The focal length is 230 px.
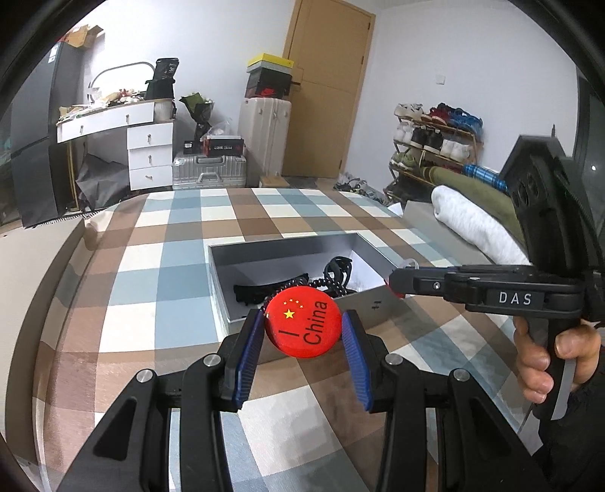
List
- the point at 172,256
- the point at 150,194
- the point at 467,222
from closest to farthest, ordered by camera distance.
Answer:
the point at 172,256, the point at 467,222, the point at 150,194

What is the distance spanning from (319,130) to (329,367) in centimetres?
237.9

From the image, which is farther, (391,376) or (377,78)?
(377,78)

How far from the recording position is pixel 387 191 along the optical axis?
1722 mm

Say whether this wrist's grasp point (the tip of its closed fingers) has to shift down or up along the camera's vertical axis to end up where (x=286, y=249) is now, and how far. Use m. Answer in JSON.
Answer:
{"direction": "up", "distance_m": 0.045}

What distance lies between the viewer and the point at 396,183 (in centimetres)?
170.4

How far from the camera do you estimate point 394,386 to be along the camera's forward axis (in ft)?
0.217

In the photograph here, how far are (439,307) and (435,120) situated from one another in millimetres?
1450

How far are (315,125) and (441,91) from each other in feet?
4.164

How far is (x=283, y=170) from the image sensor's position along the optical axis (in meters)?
2.219

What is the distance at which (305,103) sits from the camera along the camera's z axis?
188.7 cm

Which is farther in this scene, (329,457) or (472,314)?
(472,314)

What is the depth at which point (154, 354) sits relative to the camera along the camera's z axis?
0.167 metres

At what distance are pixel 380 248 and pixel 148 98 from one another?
170.8 cm

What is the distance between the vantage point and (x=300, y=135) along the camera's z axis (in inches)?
81.58

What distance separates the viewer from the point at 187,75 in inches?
50.31

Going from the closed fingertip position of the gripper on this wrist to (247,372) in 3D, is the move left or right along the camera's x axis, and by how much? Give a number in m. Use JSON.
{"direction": "left", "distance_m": 0.021}

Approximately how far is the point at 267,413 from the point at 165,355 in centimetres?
10.4

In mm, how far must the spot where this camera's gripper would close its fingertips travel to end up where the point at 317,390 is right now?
90

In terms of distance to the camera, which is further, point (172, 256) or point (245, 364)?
point (172, 256)

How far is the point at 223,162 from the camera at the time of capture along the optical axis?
128.9 cm

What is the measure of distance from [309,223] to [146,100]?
5.179 ft

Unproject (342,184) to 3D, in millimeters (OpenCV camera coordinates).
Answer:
(358, -659, 1990)

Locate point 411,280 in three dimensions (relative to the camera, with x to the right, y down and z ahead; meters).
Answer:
(0.080, 0.016, 0.157)

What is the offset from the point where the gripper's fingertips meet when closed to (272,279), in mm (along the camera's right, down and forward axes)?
(-34, -11, 137)

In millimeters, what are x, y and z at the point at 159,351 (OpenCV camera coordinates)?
(-130, 84, 171)

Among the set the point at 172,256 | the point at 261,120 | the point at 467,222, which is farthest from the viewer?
the point at 261,120
